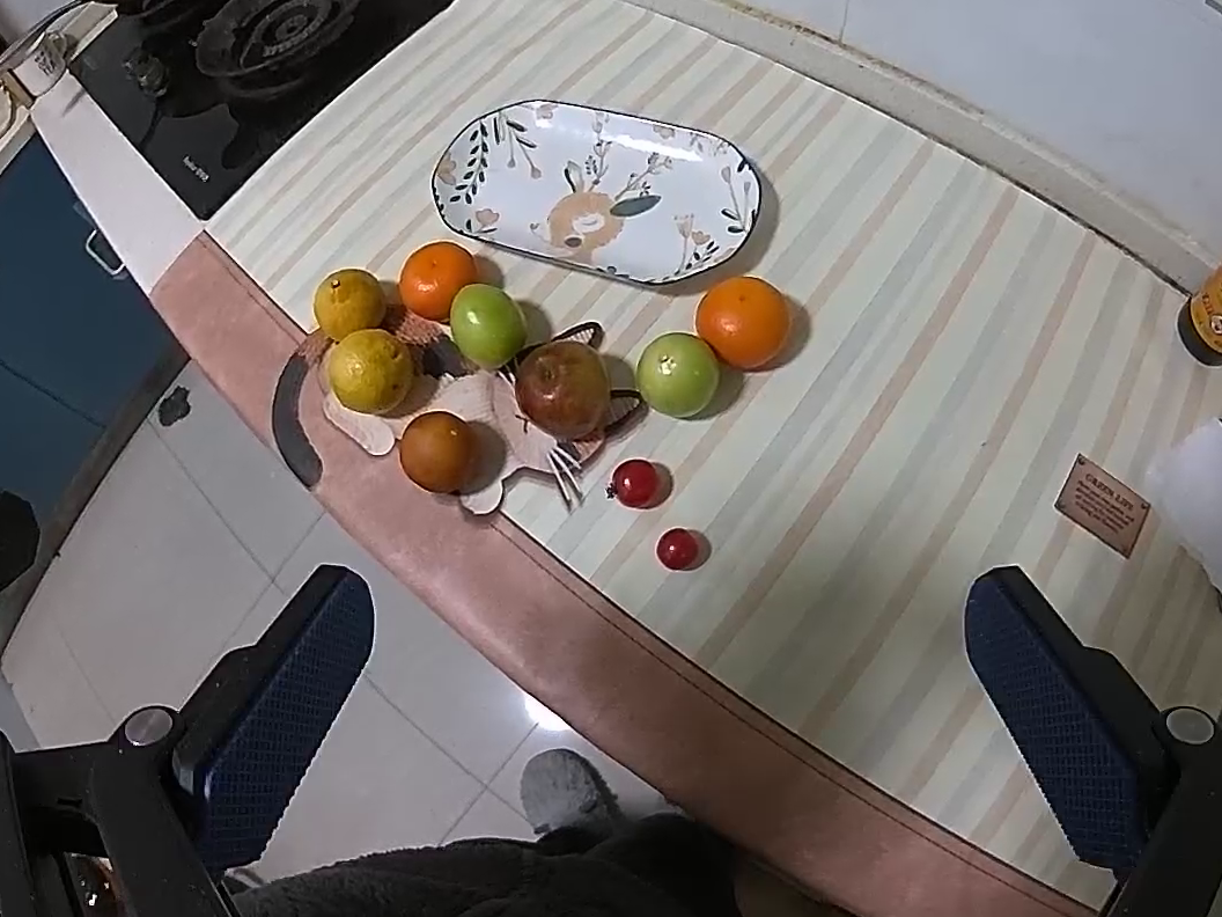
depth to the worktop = 21 inches.
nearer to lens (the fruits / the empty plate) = The fruits.
